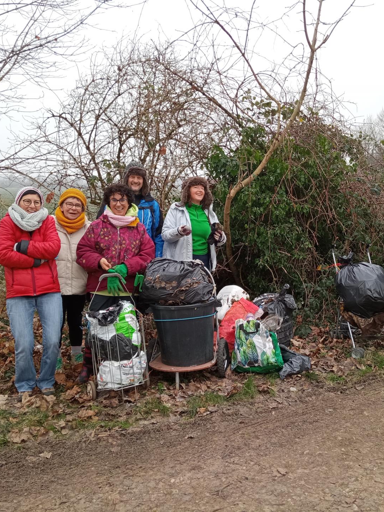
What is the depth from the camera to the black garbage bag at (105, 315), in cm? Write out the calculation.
Edges: (87, 317), (123, 304)
True span parallel to the image plane ≈ 33.7 cm
Span in the image = √((123 - 87)² + (317 - 304)²) = 38 px
Focal length ≈ 440 px
Distance = focal length × true span / span in the image = 440 × 33.7 / 38 = 390.2 cm
